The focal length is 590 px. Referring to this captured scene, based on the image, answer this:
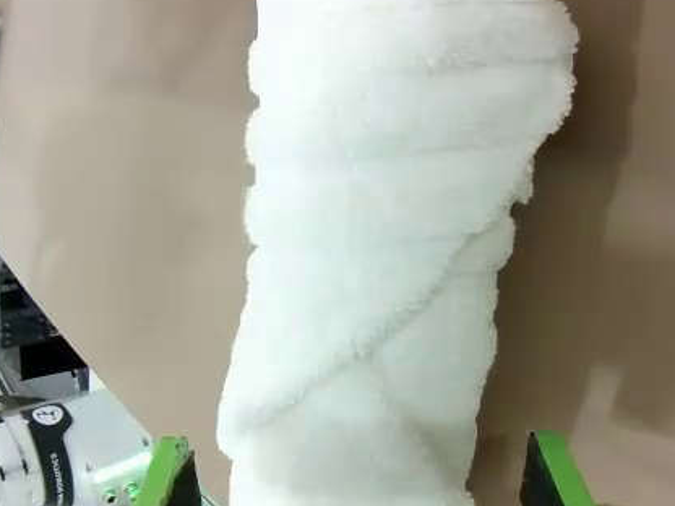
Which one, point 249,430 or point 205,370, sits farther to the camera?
point 205,370

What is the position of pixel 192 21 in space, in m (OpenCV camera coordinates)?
(-0.082, -0.130, 0.306)

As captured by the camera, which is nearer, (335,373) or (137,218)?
(335,373)

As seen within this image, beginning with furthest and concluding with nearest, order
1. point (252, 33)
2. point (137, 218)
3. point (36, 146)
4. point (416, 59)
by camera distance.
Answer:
point (36, 146), point (137, 218), point (252, 33), point (416, 59)

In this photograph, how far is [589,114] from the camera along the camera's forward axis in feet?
0.522

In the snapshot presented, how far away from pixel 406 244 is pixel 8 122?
613 mm

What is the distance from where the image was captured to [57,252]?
18.54 inches

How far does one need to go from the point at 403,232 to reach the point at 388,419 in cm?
4.4

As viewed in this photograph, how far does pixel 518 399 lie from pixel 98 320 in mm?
332

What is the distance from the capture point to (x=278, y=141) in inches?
5.22

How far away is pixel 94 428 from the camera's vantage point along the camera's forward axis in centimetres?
61.4

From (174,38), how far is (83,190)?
0.159m

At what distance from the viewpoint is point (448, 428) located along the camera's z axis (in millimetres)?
141

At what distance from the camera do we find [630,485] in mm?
154

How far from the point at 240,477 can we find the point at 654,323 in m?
0.127

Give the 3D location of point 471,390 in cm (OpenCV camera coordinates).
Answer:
(3.4, 3.5, 14.5)

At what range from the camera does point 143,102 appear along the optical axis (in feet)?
1.135

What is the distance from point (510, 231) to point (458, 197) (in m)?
0.029

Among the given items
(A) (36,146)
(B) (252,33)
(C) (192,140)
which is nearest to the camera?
(B) (252,33)

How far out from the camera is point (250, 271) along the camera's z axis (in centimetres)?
14.7

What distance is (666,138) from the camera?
144 mm

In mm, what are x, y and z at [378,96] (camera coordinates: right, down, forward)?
(8, -33, 121)

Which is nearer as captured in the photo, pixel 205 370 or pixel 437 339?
pixel 437 339
